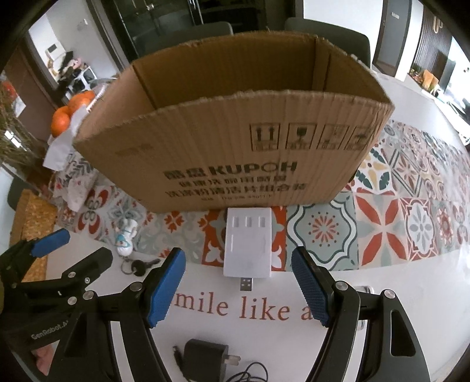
Physically, the flat white plastic USB adapter near x=247, y=245 is about 9 centimetres in length.
The estimated width of the flat white plastic USB adapter near x=247, y=245 is 5 centimetres.
Between the brown cardboard box near x=235, y=158 and the flat white plastic USB adapter near x=247, y=245, the greater distance from the camera belongs to the flat white plastic USB adapter.
The brown cardboard box near x=235, y=158 and the flat white plastic USB adapter near x=247, y=245 sit about 10 centimetres from each other.
